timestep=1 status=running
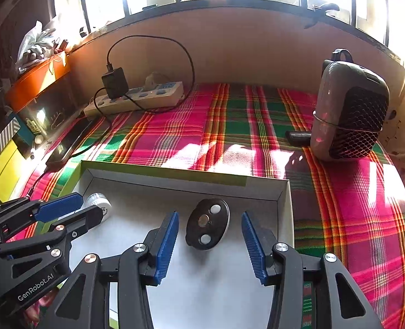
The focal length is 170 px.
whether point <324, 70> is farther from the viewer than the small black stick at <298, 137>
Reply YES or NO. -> NO
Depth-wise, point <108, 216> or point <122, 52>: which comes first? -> In the depth comparison of point <108, 216> and point <122, 52>, the closer one is point <108, 216>.
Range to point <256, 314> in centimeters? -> The camera sees point <256, 314> at a depth of 9.0 cm.
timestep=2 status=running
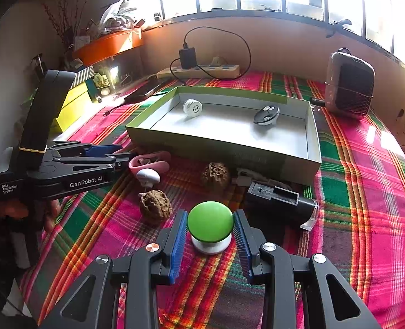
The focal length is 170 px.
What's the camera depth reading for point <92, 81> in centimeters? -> In camera coordinates, point <92, 81> has a depth of 49.7 cm.
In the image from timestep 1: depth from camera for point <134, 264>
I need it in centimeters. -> Point <134, 264> appears at a camera distance of 6.3 cm.
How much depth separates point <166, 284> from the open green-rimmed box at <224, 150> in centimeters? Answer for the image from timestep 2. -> The front-to-back separation from point <166, 284> back to the open green-rimmed box at <224, 150> is 10.9 cm.
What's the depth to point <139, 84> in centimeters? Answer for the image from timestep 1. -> Point <139, 84> has a depth from the camera of 40.5 cm.
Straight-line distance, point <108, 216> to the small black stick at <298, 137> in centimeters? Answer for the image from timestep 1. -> The actual distance between point <108, 216> and the small black stick at <298, 137> is close to 26.2 cm.
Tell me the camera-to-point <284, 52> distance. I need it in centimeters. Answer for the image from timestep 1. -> The z-distance from the camera to point <284, 52> is 28.8 cm.
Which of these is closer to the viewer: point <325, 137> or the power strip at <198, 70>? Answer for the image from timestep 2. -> Between point <325, 137> and the power strip at <198, 70>, the one that comes first in depth is point <325, 137>.
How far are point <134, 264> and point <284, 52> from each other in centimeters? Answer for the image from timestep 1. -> Going straight from point <134, 264> to point <284, 52> covers 42.7 cm.
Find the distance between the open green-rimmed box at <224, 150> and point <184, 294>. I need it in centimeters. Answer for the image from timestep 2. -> The vector from the open green-rimmed box at <224, 150> to point <184, 294> has a length of 13.8 cm.
